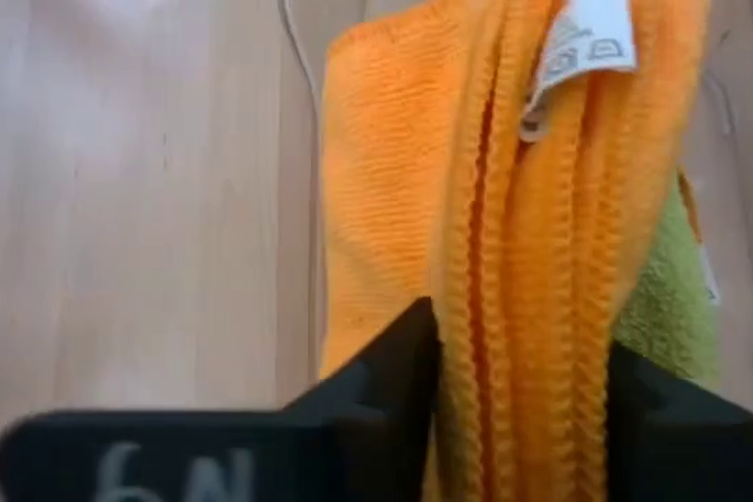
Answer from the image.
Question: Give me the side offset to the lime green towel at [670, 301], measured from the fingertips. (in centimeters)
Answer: 4.2 centimeters to the right

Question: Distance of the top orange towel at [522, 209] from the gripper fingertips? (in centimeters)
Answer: About 3.8 centimeters

